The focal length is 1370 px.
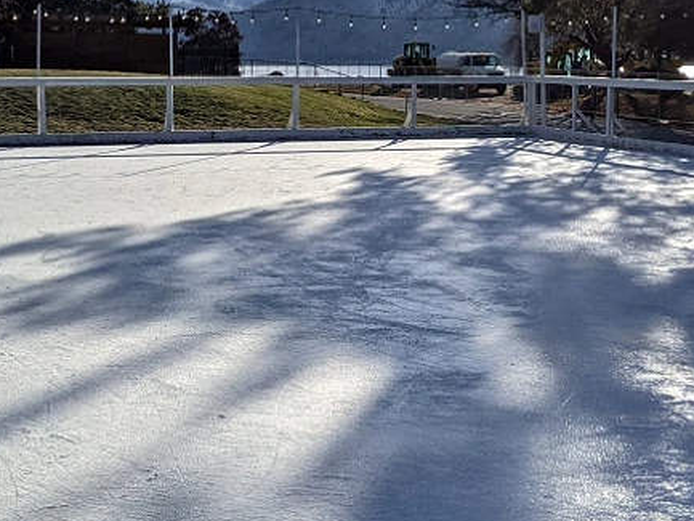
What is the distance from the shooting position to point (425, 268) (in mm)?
7754

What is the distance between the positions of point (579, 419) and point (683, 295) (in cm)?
252

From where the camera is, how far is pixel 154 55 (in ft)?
143

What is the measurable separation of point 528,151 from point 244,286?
1141 centimetres

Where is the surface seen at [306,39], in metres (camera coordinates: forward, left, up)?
(28.88, 0.85, 4.68)

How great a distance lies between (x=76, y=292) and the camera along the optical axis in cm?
695

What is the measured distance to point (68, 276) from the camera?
294 inches

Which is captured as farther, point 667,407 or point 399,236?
point 399,236

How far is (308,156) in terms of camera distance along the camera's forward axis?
17.0 metres

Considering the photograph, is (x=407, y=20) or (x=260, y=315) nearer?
(x=260, y=315)

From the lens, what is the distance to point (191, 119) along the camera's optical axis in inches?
993

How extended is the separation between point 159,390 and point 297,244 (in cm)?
383

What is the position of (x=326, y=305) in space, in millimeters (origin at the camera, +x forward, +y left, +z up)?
(6614, 100, -216)

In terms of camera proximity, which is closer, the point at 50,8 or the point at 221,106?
the point at 221,106

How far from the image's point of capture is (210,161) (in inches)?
639

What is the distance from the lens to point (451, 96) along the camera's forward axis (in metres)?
43.4

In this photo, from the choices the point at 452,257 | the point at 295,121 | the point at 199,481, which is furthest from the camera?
the point at 295,121

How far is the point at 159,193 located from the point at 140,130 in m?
11.7

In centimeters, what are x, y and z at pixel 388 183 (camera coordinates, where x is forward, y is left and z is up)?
(1308, -40, 74)

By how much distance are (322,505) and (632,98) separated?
71.5 feet

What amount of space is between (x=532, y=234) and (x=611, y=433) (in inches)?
195

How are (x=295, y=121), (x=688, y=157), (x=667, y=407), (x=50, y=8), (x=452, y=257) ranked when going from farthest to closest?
(x=50, y=8) → (x=295, y=121) → (x=688, y=157) → (x=452, y=257) → (x=667, y=407)

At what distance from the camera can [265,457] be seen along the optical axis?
4.12 m
